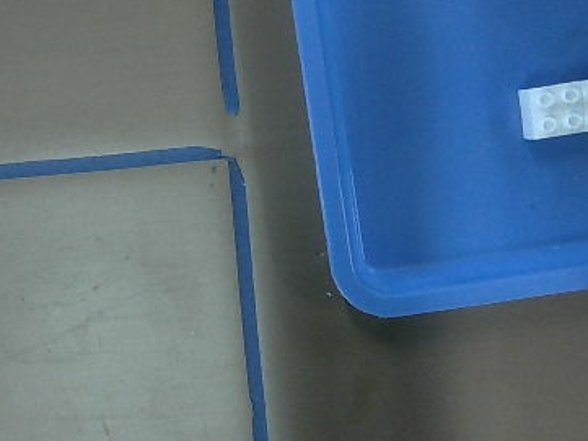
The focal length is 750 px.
Give me the depth of point x=585, y=130. (in inches) Answer: 19.3 in
What's the camera's distance to point x=364, y=332 (inches)? Answer: 20.4 in
Calculate the distance from point x=474, y=248 to point x=383, y=287. (in inches) Answer: 2.7 in
